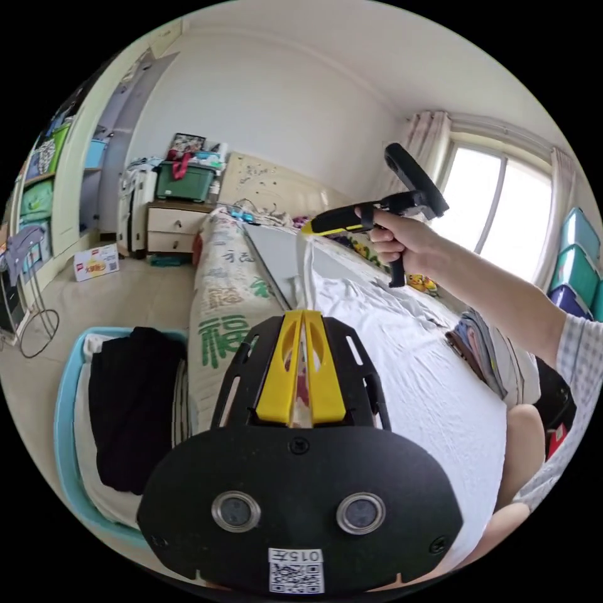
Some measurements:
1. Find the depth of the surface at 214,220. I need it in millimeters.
It's about 1133 millimeters away.
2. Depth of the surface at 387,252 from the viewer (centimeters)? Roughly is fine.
The depth is 22 centimeters.
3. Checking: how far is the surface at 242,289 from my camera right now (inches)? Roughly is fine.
Approximately 17 inches.
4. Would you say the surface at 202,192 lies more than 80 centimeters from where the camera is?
yes
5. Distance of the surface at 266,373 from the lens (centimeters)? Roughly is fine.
Estimated at 8 centimeters.
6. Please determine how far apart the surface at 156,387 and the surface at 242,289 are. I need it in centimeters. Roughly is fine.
Estimated: 32 centimeters.
